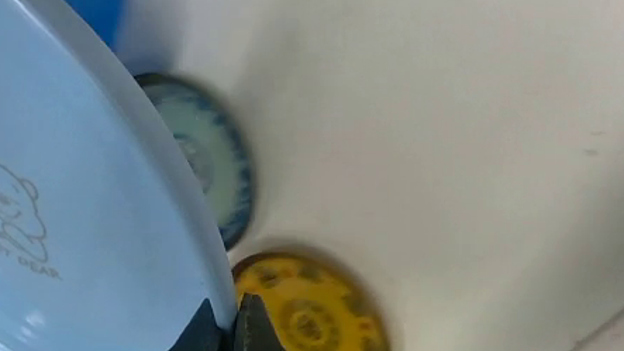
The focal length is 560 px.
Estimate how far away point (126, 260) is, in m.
0.162
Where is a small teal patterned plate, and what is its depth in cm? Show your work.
Position in the image: (206, 134)
Edges: (171, 76), (248, 220)
Span in the image = sqrt((248 - 171)^2 + (220 - 76)^2) = 163 px
Actual span: about 12.0 cm
Depth = focal length * actual span / span in the image = 560 * 12.0 / 163 = 41.2 cm
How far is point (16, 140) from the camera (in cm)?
15.3
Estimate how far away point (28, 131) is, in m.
0.148
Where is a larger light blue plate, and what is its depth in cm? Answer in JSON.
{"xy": [3, 200], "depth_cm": 17.4}
